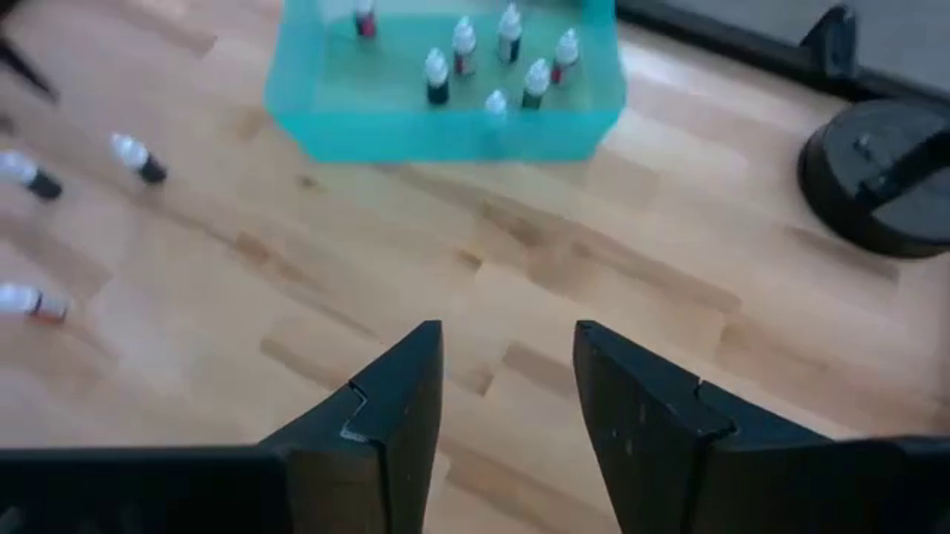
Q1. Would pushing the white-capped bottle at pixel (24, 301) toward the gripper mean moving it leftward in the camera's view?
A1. no

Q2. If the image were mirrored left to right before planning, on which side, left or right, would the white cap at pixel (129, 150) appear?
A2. right

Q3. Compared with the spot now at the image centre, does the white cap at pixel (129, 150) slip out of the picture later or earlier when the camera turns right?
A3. earlier

